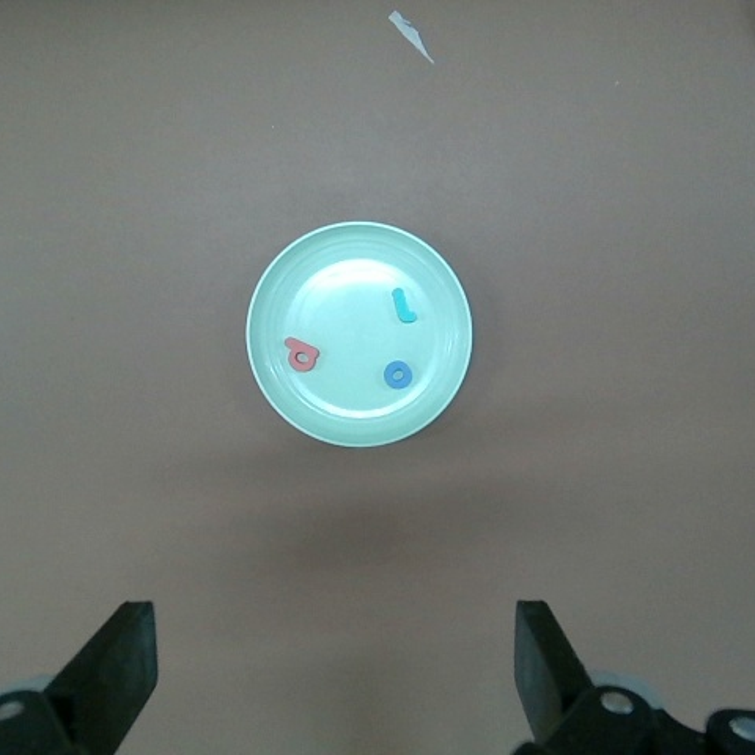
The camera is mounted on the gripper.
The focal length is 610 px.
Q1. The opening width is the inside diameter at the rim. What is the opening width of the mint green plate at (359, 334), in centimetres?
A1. approx. 18.5 centimeters

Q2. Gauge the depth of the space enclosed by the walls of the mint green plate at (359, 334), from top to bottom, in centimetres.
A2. approx. 2.0 centimeters

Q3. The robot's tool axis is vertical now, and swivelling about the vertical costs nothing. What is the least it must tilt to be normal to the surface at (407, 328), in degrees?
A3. approx. 2°

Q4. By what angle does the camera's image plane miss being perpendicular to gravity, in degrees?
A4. approx. 7°

